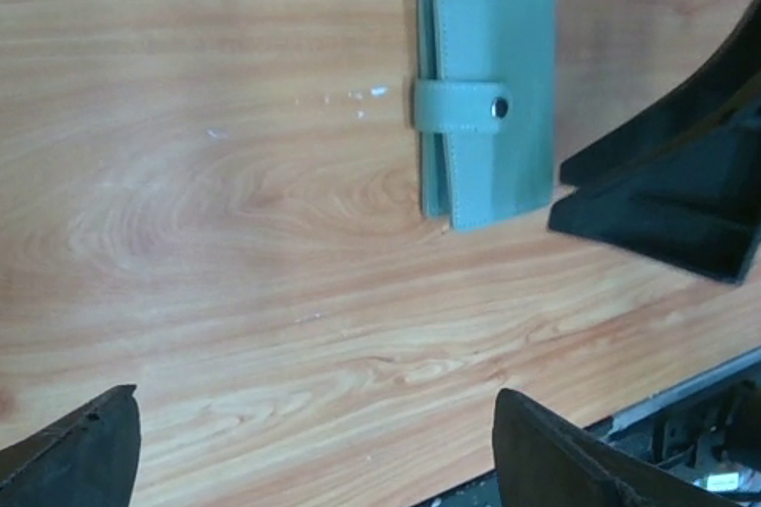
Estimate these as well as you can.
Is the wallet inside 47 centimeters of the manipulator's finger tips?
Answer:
yes
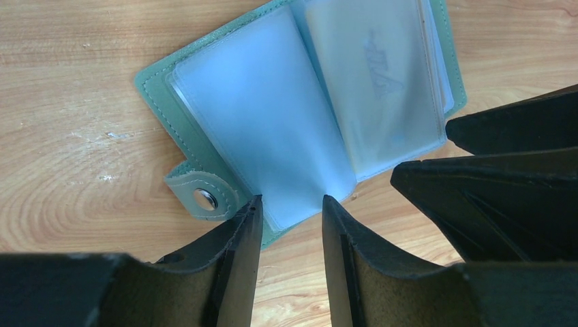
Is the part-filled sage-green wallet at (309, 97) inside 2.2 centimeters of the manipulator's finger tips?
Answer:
no
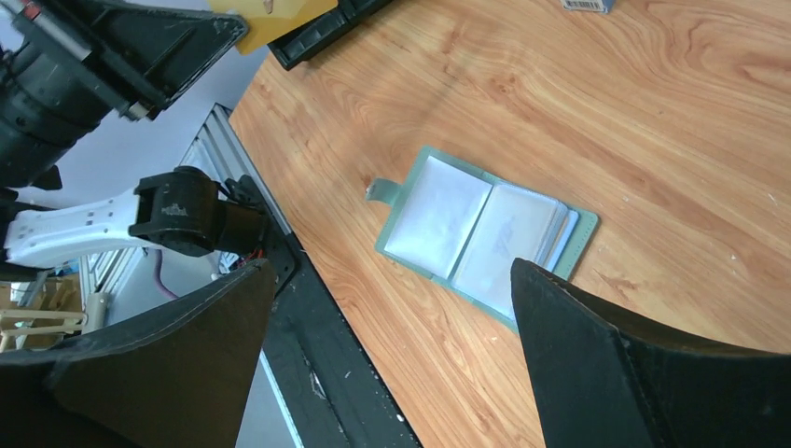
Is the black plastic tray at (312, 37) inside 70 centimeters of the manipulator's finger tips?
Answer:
yes
